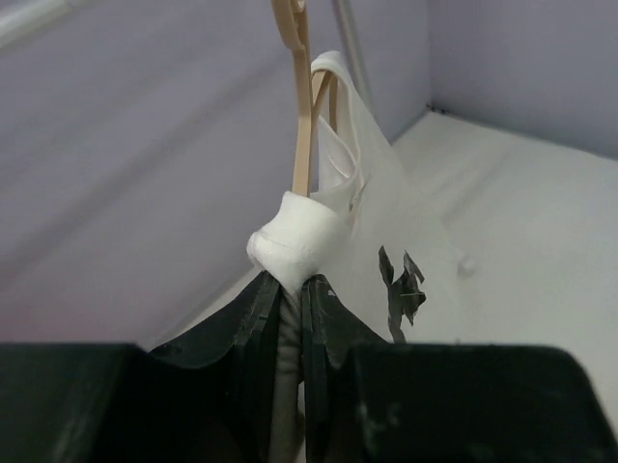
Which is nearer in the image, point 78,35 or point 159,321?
point 78,35

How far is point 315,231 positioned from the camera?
13.4 cm

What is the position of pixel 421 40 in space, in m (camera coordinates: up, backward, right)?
(0.445, -0.844, 0.262)

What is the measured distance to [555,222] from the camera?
639 millimetres

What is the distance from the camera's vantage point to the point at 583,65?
666mm

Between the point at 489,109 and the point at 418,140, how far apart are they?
17.8 cm

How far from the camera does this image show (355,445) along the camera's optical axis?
0.125ft

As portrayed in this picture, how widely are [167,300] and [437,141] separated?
668 mm

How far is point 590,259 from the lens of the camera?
58.0 centimetres

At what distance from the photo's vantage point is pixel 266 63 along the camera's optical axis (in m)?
0.617

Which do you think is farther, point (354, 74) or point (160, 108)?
point (160, 108)

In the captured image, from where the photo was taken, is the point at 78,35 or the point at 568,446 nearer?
the point at 568,446

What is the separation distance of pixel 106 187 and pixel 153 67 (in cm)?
18.0

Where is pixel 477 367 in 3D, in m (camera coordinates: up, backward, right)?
(-0.011, -0.033, 0.015)

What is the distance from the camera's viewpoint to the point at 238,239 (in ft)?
2.449

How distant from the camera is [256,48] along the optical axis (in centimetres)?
59.4

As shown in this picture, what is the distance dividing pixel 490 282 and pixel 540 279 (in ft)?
0.239

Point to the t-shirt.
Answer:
[386,193]

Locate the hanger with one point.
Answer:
(301,116)
